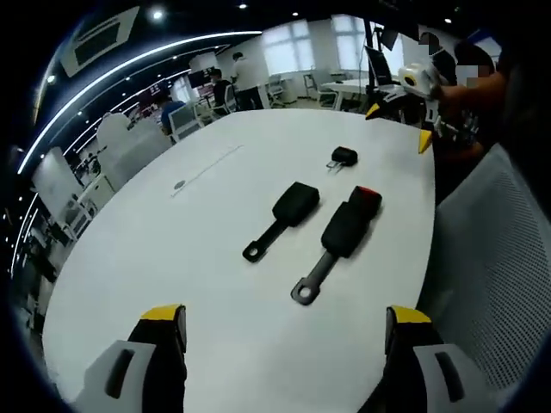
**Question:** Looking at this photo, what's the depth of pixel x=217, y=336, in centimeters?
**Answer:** ~18.6 cm

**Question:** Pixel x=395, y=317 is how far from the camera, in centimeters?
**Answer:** ~7.6 cm

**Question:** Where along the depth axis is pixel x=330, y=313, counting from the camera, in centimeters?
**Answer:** ~18.9 cm

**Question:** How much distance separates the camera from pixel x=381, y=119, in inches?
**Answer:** ~22.2 in

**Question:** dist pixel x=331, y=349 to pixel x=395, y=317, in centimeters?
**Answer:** ~12.3 cm

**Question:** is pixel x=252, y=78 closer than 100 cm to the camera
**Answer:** No

